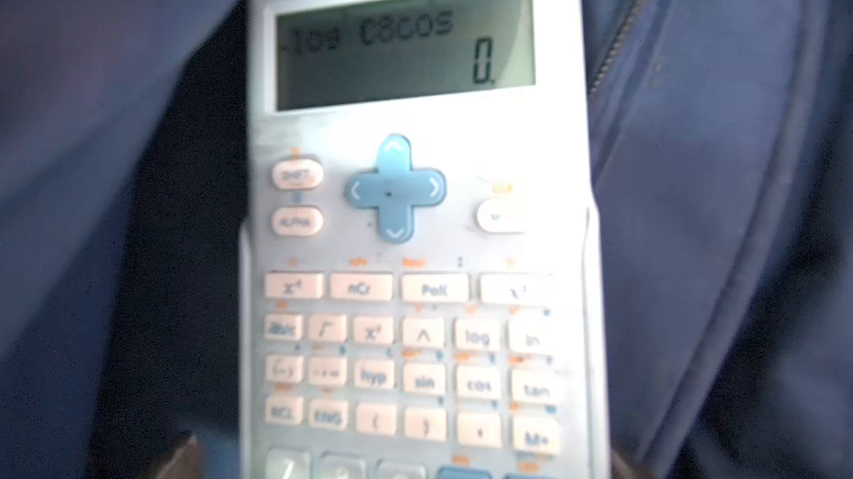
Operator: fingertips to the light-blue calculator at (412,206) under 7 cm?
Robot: yes
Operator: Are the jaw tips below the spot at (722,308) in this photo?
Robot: yes
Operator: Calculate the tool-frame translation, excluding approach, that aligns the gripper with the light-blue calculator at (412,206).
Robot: right: 0.6 cm; up: 4.8 cm
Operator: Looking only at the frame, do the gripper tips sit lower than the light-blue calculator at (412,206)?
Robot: yes
